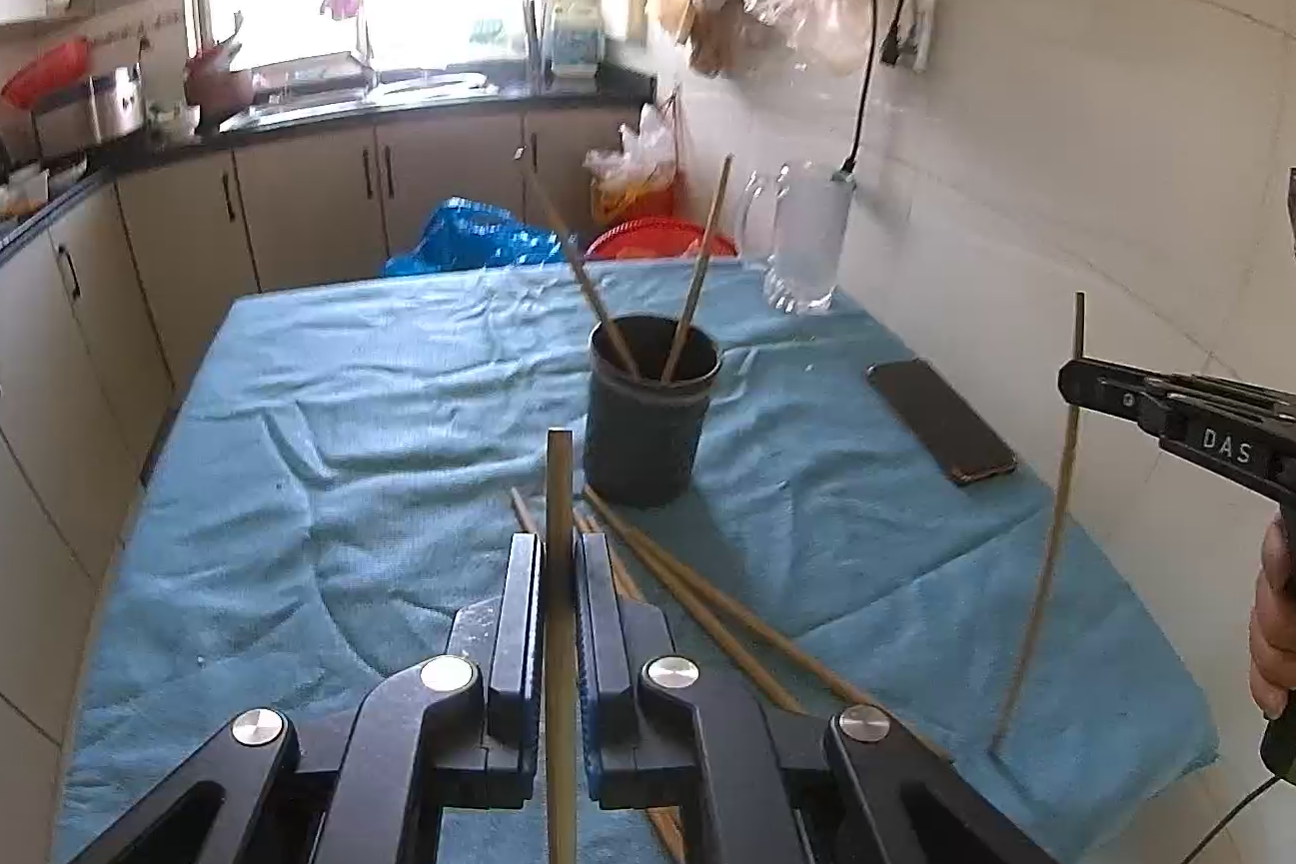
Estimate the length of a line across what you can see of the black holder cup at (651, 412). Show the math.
Physical size ≈ 12.5 cm
Endpoints: (646, 507), (657, 316)
Size in pixels = √((657 − 646)² + (507 − 316)²) = 191 px
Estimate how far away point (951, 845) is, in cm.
4.3
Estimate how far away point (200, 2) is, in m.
1.474
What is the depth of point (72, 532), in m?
0.962
